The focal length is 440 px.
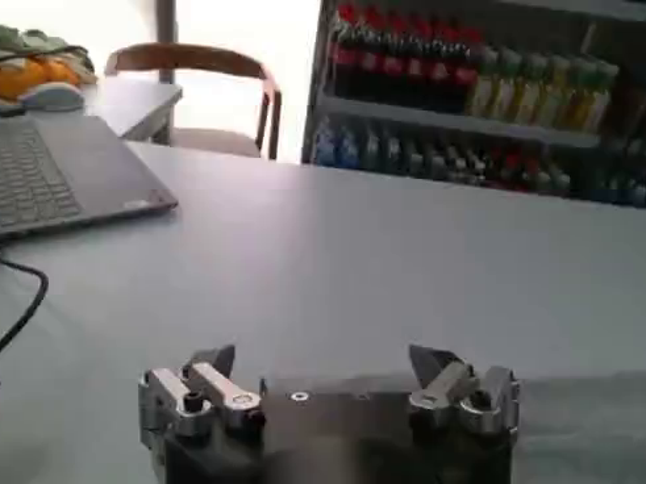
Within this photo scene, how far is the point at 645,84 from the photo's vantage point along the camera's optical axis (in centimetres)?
130.2

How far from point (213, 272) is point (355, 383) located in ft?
0.58

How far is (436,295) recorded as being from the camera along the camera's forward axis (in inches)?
17.31

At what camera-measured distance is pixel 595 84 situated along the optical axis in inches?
52.97

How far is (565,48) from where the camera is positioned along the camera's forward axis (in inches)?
62.94

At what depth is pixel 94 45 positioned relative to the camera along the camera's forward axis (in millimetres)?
1834

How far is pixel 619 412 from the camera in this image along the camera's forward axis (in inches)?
13.44

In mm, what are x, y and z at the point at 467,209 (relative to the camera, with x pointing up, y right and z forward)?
(46, 205, 632)

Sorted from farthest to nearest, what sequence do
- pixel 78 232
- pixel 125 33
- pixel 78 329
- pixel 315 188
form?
pixel 125 33
pixel 315 188
pixel 78 232
pixel 78 329

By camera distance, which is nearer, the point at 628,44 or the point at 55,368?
the point at 55,368

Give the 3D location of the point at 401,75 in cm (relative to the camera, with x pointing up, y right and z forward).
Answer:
(49.3, 23.2, 130.7)

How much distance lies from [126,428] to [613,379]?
1.255 feet

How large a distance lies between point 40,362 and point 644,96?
158.1 cm

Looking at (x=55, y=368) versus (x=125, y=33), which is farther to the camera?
(x=125, y=33)

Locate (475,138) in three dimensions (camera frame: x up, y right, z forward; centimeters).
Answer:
(37.0, 54.5, 159.3)

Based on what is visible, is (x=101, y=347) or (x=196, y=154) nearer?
(x=101, y=347)

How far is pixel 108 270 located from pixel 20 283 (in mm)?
71

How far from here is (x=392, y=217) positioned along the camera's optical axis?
1.878ft

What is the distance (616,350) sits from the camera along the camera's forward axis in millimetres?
409

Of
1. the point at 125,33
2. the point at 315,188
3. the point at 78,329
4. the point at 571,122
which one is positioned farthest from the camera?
the point at 125,33

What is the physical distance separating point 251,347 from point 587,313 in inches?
13.49

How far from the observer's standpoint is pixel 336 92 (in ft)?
4.41

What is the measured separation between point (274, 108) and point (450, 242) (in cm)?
101.6
